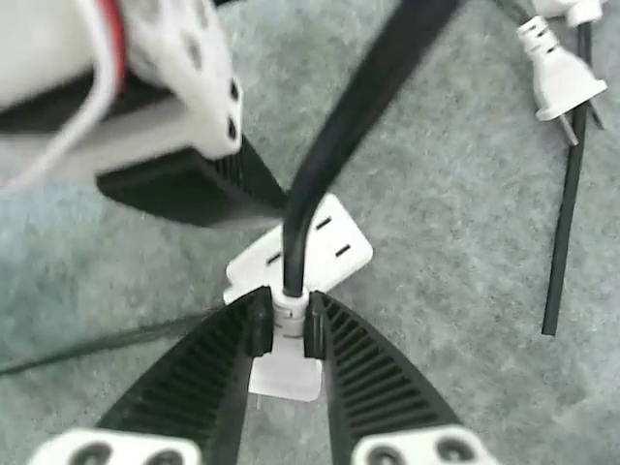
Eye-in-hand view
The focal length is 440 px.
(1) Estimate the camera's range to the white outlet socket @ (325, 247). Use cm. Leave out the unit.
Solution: 16.9
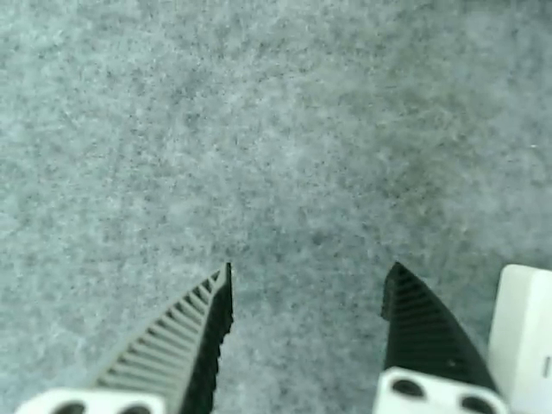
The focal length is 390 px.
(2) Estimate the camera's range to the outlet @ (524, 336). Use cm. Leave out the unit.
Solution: 11.9
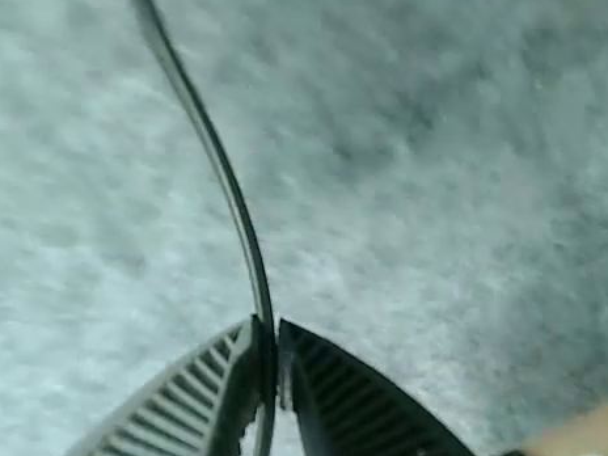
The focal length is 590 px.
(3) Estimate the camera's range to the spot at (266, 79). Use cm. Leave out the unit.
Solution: 14.7
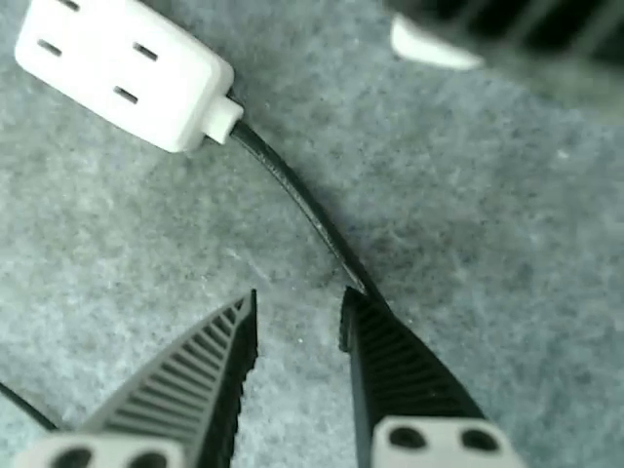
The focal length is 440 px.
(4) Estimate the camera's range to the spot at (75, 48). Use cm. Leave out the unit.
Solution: 10.7
